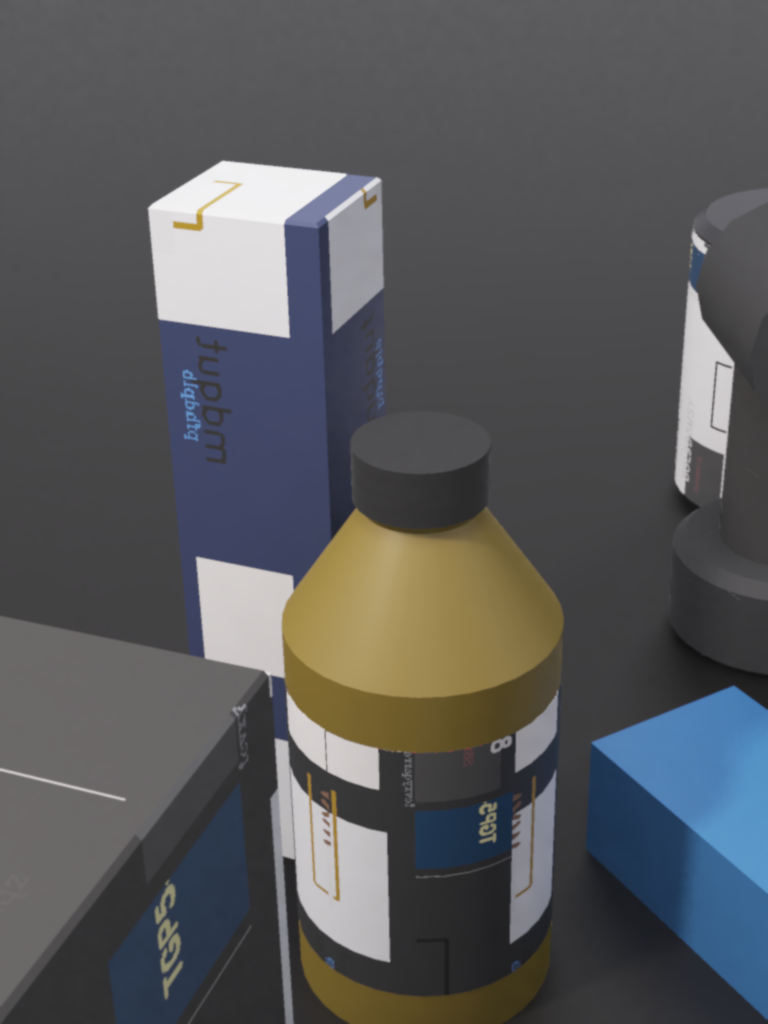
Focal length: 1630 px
Determine whether point (x=500, y=185) is positioned farther from the camera than point (x=318, y=544).
A. No B. Yes
B. Yes
For this photo, is point (x=504, y=929) or point (x=8, y=493) closer to the camera?
A. point (x=8, y=493) B. point (x=504, y=929)
B. point (x=504, y=929)
What's the as-the-crow-flies distance from the box seen at (x=265, y=393) to the bottle seen at (x=423, y=740)?
A. 90 millimetres B. 132 millimetres C. 193 millimetres D. 282 millimetres
A. 90 millimetres
Checking: how far is the box seen at (x=265, y=393) from my camera right now?
A. 379 millimetres B. 215 millimetres C. 122 millimetres D. 69 millimetres
A. 379 millimetres
Where along the depth axis is the bottle seen at (x=423, y=740), counting from the camera?
A. 219 millimetres B. 548 millimetres C. 138 millimetres D. 346 millimetres
D. 346 millimetres
Next, the distance between point (x=417, y=997) and point (x=414, y=274).
A. 345 millimetres B. 517 millimetres
B. 517 millimetres
More than 200 millimetres between the camera and point (x=387, y=1014)?
A. No B. Yes
B. Yes
What's the camera depth reading for point (x=414, y=274)?
A. 1742 millimetres B. 407 millimetres C. 842 millimetres
C. 842 millimetres
